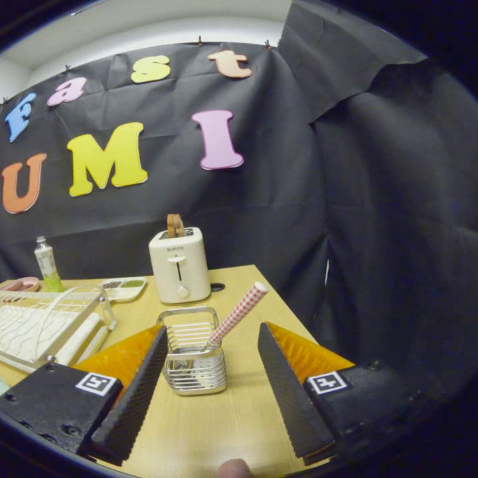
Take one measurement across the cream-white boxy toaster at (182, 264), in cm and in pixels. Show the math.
Physical span ≈ 12.0 cm
Endpoints: (152, 270), (205, 261)
Apparent span = √((205 - 152)² + (270 - 261)²) = 54 px
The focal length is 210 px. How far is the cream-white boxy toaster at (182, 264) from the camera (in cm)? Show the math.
Distance from the camera = focal length × physical span / apparent span = 210 × 12.0 / 54 = 46.7 cm
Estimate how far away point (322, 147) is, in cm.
70.4
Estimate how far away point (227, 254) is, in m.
0.823
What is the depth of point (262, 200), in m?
0.801
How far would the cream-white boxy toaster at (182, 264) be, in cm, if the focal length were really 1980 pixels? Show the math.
Distance from the camera = focal length × physical span / apparent span = 1980 × 12.0 / 54 = 440.0 cm
